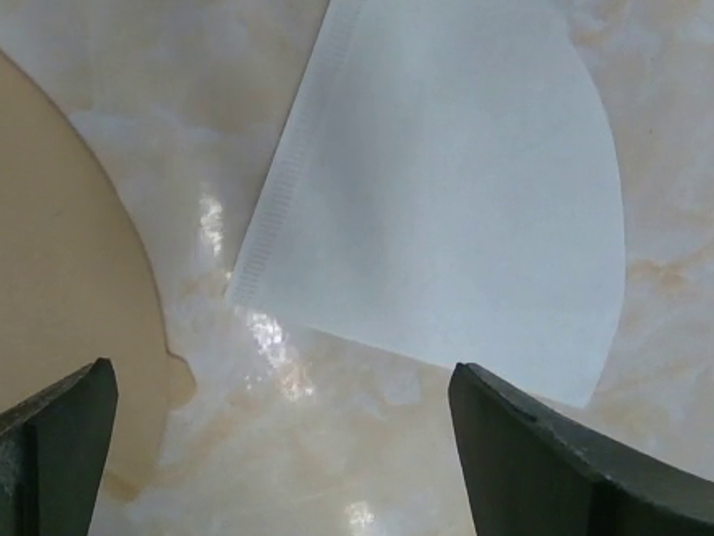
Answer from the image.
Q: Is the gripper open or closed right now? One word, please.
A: Open
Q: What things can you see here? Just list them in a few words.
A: White paper filter, tan curved object, dark gripper fingers
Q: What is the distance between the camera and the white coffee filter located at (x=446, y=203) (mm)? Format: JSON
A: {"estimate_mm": 184}
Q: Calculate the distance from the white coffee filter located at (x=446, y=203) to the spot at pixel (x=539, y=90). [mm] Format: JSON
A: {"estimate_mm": 38}
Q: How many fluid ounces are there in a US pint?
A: 16 fluid ounces
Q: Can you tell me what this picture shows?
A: A white paper filter with a crimped edge lies on a shiny marbled surface beside a tan, round-edged object, with two dark gripper fingers reaching in from the bottom.
